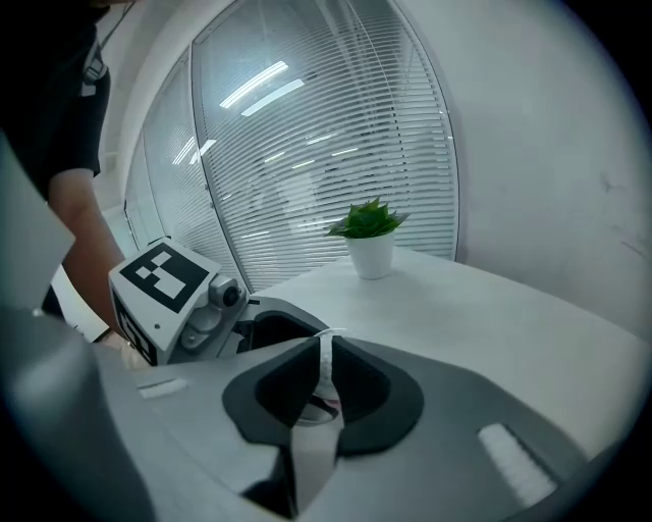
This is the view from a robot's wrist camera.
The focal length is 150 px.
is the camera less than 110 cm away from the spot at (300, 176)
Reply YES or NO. YES
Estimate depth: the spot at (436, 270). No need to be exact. Somewhere near 30 cm.
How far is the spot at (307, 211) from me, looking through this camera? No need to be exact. It's roughly 61 cm from the lens.
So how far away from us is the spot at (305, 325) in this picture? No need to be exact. Roughly 16 cm from the viewpoint.
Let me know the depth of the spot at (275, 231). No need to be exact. It's 70 cm away.
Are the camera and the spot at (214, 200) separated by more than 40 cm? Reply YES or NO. YES
